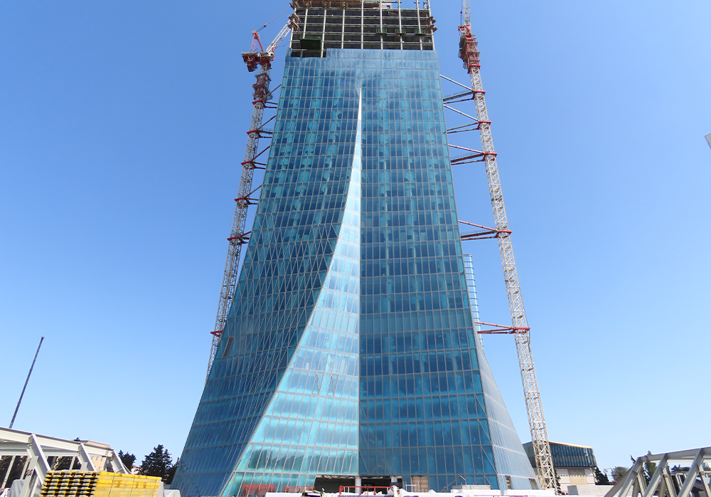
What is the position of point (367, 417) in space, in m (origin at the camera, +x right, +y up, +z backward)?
(1.74, -23.67, -63.97)

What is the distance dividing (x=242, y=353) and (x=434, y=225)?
38104 mm

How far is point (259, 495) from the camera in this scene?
55.8m

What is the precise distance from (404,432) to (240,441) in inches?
859

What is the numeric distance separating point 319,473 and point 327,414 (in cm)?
763

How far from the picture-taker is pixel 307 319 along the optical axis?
226 ft

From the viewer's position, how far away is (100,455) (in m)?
35.9

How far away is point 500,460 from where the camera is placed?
192 feet

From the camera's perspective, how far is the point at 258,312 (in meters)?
73.8

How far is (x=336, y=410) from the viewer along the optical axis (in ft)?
211

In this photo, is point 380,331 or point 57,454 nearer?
point 57,454

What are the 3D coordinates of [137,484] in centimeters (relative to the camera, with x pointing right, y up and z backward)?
(-1413, -1533, -2972)

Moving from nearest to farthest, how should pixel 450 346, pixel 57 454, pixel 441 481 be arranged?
pixel 57 454 → pixel 441 481 → pixel 450 346

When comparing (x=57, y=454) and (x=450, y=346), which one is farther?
(x=450, y=346)

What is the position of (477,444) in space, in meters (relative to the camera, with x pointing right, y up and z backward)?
(15.75, -25.30, -59.19)

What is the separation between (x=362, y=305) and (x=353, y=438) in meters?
19.9

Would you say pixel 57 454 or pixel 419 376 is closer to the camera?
pixel 57 454

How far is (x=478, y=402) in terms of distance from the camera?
62406 mm

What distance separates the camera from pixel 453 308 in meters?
70.8

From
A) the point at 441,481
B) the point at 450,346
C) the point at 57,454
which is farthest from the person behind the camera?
the point at 450,346

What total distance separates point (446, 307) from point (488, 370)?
11.6 meters

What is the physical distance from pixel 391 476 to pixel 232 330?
3302 centimetres

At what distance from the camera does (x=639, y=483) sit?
76.6 feet
